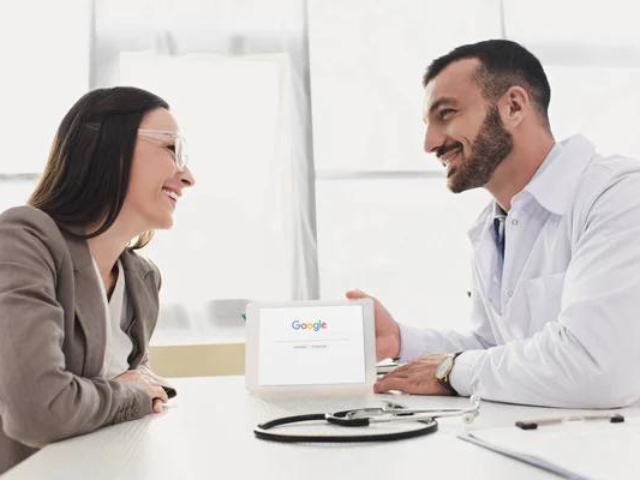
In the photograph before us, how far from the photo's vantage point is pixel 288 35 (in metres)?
2.81

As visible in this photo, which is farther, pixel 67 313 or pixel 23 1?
pixel 23 1

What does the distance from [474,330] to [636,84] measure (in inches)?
74.6

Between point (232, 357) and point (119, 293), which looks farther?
point (232, 357)

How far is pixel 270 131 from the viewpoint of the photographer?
9.00 feet

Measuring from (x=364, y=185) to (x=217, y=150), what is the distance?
0.62 meters

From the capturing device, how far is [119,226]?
4.80 feet

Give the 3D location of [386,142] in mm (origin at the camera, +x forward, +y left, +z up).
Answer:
(2834, -280, 416)

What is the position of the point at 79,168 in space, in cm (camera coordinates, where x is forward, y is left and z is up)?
(138, 50, 15)

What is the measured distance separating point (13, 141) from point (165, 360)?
108cm

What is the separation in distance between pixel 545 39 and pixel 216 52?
1485mm

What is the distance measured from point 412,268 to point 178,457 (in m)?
2.13

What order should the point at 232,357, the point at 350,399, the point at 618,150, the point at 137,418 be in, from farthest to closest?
the point at 618,150 > the point at 232,357 > the point at 350,399 > the point at 137,418

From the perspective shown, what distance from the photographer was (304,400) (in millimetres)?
1260

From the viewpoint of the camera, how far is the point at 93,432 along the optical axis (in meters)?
0.96

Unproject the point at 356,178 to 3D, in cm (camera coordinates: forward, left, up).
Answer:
(279, -15, 26)

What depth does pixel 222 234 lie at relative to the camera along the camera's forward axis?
8.73 ft

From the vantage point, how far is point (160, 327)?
8.52ft

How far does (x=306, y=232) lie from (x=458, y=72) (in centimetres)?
110

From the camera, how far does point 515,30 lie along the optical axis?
3011mm

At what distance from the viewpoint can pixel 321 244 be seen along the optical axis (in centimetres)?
272

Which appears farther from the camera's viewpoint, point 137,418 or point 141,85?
point 141,85

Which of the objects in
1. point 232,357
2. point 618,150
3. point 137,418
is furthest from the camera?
point 618,150
